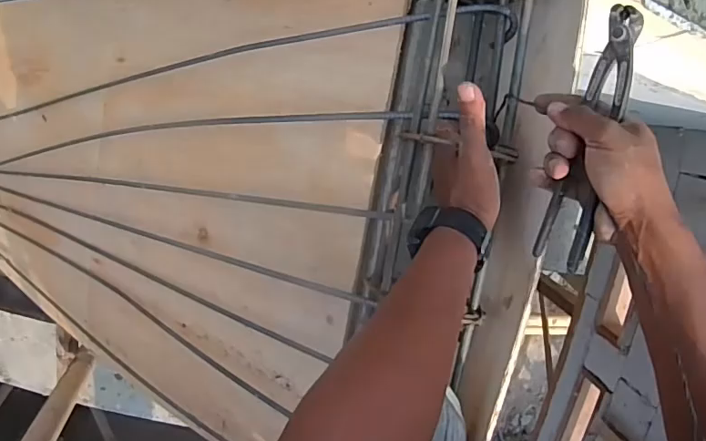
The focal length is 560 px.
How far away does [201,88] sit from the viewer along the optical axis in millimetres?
797

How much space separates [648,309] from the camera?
36.2cm

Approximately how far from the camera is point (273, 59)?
71.7 centimetres

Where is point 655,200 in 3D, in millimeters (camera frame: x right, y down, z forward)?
(212, -13, 352)

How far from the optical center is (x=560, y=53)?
1.586 ft

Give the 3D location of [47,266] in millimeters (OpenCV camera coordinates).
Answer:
(-675, 105, 1103)

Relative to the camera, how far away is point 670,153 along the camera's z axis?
53.40 inches

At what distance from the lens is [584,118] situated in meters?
0.39

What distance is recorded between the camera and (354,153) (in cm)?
64.9

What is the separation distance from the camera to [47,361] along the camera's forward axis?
1682mm

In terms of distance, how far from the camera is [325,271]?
68.6cm

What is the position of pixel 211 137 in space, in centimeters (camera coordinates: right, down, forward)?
(-20.4, -11.9, 78.1)
